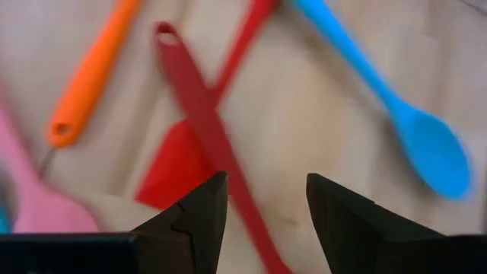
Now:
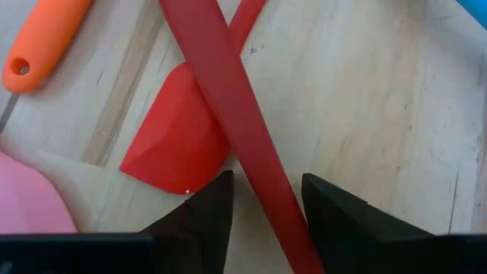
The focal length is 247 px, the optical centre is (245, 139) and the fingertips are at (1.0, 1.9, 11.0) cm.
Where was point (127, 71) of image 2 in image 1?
[137, 130]
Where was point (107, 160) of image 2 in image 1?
[125, 192]
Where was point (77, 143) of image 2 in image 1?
[102, 183]
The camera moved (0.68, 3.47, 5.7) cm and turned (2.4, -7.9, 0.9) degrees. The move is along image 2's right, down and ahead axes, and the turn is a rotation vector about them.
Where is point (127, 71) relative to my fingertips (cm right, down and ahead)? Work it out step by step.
Match in image 1: (137, 130)
Lens distortion: small
With the camera's turn undone = (137, 130) rotated by (-2.4, 7.9, -0.9) degrees = (175, 142)
Disparity in y = 142 - 71 = 71 px
Pixels from centre = 142 - 139 = 3 px
Depth = (focal length * move down - pixels from centre * move ahead) / disparity = (247 * 3.47 - 3 * 5.7) / 71 = (857.09 - 17.1) / 71 = 839.99 / 71 = 11.8 cm
Right of the camera = (x - centre x) * depth / focal length = (127 - 245) * 11.8 / 247 = -5.6 cm
Down from the camera = (y - centre y) * depth / focal length = (71 - 139) * 11.8 / 247 = -3.2 cm
From the fingertips = (right, down, depth) - fingertips = (-5.6, -3.2, 11.8) - (1.0, 1.9, 11.0) = (-6.6, -5.1, 0.8) cm
If I closed now, would that point be between the fingertips? no
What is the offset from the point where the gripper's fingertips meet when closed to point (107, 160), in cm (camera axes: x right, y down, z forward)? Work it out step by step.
Match in image 1: (125, 192)
Lens distortion: small
With the camera's turn undone = (125, 192) rotated by (-2.4, 7.9, -0.9) degrees = (165, 201)
Disparity in x = 165 - 107 = 58 px
Pixels from centre = 165 - 245 = -80 px
Depth = (focal length * move right - pixels from centre * move ahead) / disparity = (247 * 0.68 - (-80) * 5.7) / 58 = (167.96 - (-456)) / 58 = 623.96 / 58 = 10.8 cm
Right of the camera = (x - centre x) * depth / focal length = (107 - 245) * 10.8 / 247 = -6.0 cm
Down from the camera = (y - centre y) * depth / focal length = (160 - 139) * 10.8 / 247 = 0.9 cm
From the fingertips = (right, down, depth) - fingertips = (-6.0, 0.9, 10.8) - (1.0, 1.9, 11.0) = (-7.0, -1.0, -0.2) cm
If I closed now, would that point be between the fingertips? no
